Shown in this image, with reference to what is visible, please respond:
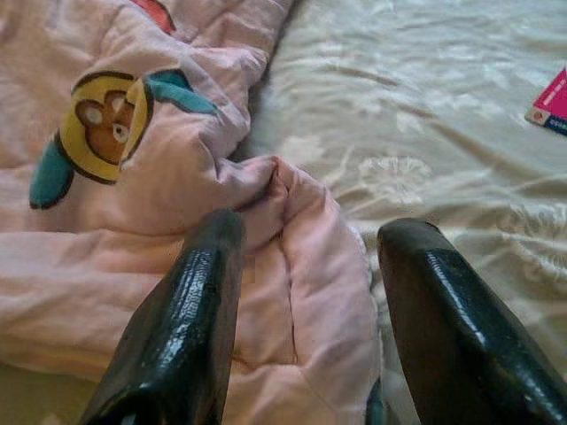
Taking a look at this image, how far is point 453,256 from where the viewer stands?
7.2 cm

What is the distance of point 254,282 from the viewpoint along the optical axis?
0.199 meters

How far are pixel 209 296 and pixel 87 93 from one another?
0.206 meters

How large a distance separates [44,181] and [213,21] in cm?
22.7

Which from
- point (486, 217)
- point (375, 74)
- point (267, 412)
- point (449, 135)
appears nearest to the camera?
point (267, 412)

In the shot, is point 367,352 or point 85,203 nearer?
point 367,352

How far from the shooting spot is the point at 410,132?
0.998 feet

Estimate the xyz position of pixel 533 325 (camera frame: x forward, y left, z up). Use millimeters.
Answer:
(211, -151, -67)

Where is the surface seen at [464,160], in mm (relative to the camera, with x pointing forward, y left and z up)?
(282, -146, 43)

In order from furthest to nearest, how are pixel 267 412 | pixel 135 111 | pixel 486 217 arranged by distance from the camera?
pixel 486 217 > pixel 135 111 > pixel 267 412

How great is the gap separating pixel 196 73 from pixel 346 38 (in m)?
0.243

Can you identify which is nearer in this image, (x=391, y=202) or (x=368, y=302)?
(x=368, y=302)

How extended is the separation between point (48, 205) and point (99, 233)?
0.039 m

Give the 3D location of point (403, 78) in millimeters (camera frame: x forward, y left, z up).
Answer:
(358, -123, 137)

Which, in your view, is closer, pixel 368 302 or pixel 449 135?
pixel 368 302

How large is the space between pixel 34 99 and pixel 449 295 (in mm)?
276

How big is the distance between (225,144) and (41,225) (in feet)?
0.380

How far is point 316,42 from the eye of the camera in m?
0.398

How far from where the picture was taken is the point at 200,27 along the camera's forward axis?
339 mm

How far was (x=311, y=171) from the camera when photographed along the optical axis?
0.277m

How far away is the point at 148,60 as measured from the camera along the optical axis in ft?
0.709

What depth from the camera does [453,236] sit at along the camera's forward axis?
23.4cm

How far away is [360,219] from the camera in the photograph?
0.245m
